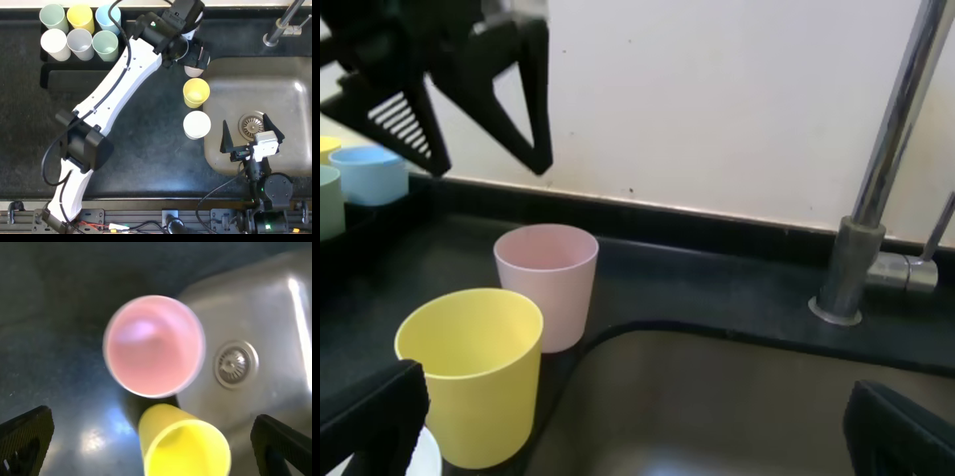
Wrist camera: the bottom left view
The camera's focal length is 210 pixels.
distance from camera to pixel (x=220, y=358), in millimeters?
About 276 millimeters
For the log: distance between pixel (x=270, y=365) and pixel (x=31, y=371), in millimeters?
About 299 millimeters
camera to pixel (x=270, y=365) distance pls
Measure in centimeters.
About 30.0 centimeters
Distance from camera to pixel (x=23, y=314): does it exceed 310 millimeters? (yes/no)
No
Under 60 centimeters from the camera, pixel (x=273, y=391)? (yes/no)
Yes
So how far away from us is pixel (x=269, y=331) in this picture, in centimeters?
About 29.7 centimeters
